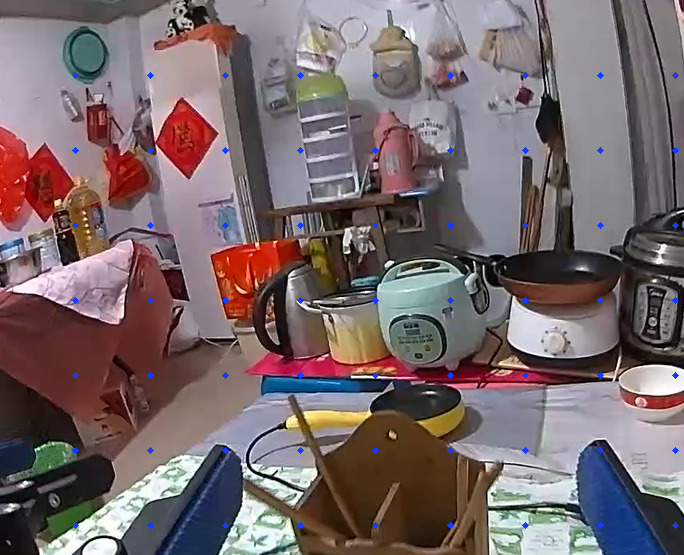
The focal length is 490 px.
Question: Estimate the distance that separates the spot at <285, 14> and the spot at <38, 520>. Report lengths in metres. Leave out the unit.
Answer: 2.83

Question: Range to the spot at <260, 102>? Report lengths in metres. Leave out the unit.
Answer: 2.64

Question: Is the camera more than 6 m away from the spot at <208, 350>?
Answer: no

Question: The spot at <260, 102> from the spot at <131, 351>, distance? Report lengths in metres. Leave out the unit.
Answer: 1.50

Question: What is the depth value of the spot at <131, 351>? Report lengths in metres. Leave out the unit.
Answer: 2.00

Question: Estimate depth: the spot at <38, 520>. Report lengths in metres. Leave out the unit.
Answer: 0.14

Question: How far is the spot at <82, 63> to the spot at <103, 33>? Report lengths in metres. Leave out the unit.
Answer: 0.29

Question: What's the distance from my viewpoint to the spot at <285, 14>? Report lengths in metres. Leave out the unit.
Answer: 2.48

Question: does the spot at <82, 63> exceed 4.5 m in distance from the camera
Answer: no

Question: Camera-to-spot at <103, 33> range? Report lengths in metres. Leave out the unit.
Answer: 2.74

